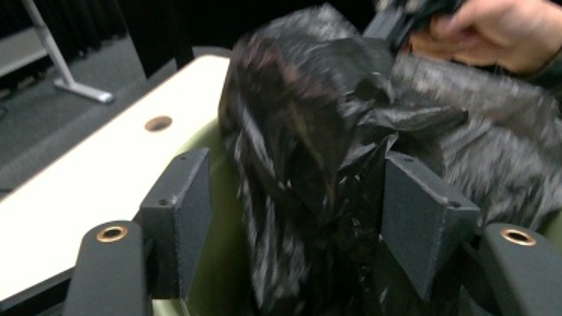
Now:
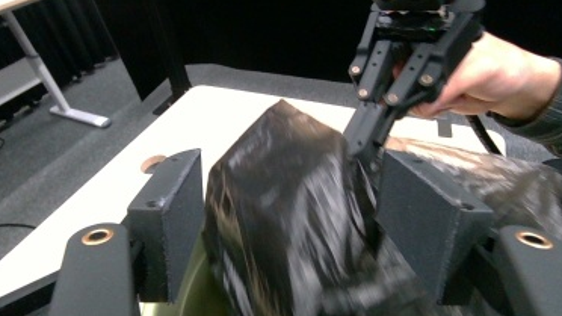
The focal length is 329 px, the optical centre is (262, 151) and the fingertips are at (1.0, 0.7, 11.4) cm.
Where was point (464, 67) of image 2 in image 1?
out of view
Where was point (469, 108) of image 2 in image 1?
[480, 54]
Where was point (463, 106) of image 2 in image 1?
[474, 49]
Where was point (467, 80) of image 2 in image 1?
[482, 8]
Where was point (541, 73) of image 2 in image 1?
[555, 15]
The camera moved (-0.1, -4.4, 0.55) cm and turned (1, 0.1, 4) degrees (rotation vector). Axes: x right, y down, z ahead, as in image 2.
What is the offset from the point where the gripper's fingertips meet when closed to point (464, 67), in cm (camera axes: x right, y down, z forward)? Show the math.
Match in image 1: out of view, so can't triangulate
Depth ≈ 22.1 cm
Right of the camera = (x − centre x) × depth / focal length = (464 − 262) × 22.1 / 329 = 13.6 cm
Down from the camera = (y − centre y) × depth / focal length = (67 − 151) × 22.1 / 329 = -5.6 cm
From the fingertips = (right, down, depth) − fingertips = (13.6, -5.6, 22.1) − (1.0, 0.7, 11.4) = (12.6, -6.3, 10.7) cm
Between the fingers? no
